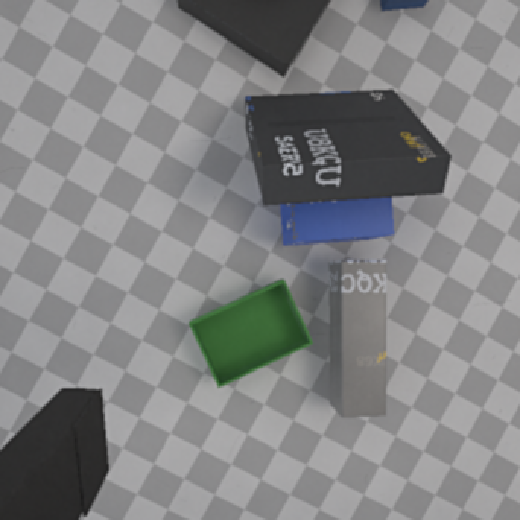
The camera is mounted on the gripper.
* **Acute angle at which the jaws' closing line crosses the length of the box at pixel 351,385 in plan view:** 89 degrees
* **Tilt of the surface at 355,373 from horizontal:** 0 degrees
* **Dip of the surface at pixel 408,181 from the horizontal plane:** 36 degrees
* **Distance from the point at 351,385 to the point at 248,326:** 3.0 inches
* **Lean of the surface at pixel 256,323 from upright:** 90 degrees
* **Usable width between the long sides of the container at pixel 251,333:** 1.6 inches
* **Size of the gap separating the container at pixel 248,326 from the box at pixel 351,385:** 0.6 inches
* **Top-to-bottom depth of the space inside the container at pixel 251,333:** 0.8 inches
